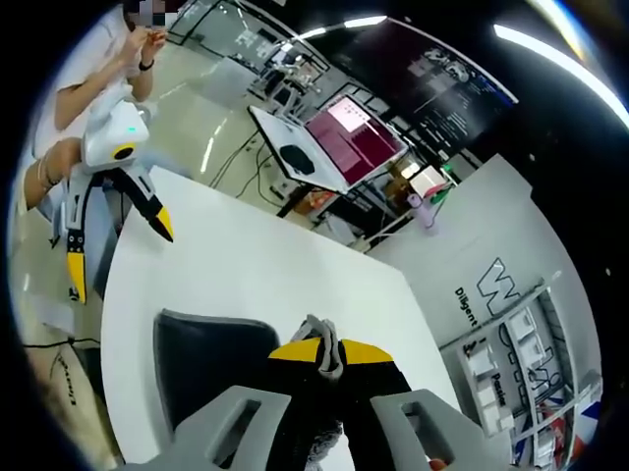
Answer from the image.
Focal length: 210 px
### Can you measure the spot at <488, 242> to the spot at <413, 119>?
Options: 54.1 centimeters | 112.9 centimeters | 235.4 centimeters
235.4 centimeters

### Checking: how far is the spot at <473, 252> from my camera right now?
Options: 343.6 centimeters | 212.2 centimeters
212.2 centimeters

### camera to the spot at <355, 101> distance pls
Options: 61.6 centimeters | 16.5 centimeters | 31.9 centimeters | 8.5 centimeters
61.6 centimeters

